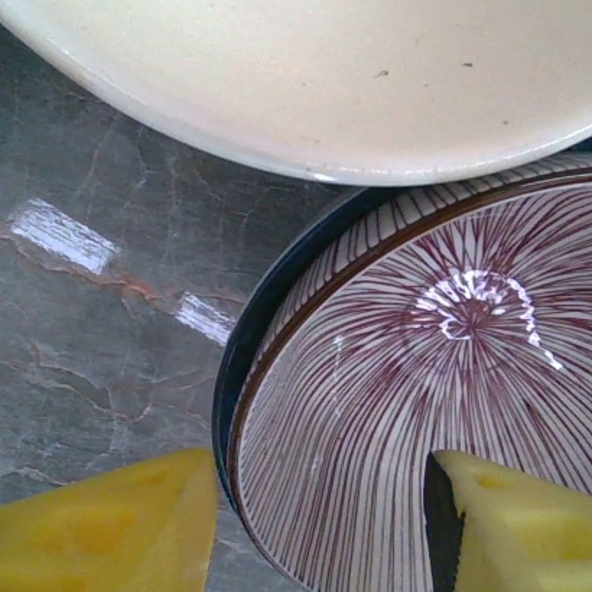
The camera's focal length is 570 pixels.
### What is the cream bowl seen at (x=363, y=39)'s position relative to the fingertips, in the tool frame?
About 0.3 inches to the right, 2.6 inches up and 1.4 inches forward.

